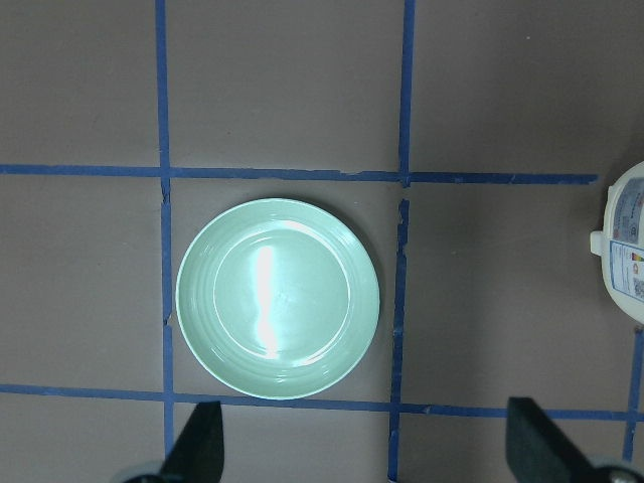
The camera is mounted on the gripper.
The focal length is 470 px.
the green plate real width (centimetres)	21.0
camera range to the green plate (centimetres)	48.7
